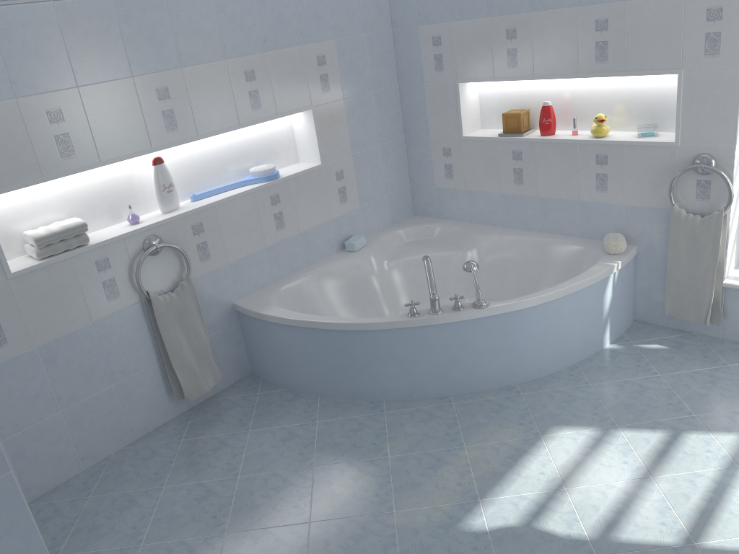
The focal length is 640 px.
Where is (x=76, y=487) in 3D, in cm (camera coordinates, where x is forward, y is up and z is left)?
(289, -95, 132)

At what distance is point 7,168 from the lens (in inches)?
100

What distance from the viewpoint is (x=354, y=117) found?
388 centimetres

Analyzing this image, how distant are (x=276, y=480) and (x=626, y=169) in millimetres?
2303

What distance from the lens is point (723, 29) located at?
2774 millimetres

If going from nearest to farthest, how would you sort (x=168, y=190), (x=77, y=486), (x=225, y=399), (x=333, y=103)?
1. (x=77, y=486)
2. (x=168, y=190)
3. (x=225, y=399)
4. (x=333, y=103)

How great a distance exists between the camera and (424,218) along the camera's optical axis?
433 centimetres

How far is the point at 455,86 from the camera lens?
150 inches

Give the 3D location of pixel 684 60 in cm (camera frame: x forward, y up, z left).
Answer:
(292, 99, -144)

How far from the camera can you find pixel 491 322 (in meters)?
3.02

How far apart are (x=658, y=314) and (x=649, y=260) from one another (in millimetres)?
309

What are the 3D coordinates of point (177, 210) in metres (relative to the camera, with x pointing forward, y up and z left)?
(3.19, 0.33, 0.96)

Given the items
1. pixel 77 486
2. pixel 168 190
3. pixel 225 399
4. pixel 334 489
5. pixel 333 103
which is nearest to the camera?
pixel 334 489

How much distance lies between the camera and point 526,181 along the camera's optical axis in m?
3.73

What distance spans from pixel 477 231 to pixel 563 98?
91 cm

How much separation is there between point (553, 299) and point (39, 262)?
7.56 ft

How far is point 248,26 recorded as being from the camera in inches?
127

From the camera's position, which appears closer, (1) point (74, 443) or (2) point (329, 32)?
(1) point (74, 443)

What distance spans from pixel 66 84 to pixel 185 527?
1.88 metres

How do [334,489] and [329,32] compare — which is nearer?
[334,489]

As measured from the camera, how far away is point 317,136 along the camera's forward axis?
3.68 metres

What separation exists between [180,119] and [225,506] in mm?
1778

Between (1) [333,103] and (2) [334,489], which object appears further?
(1) [333,103]
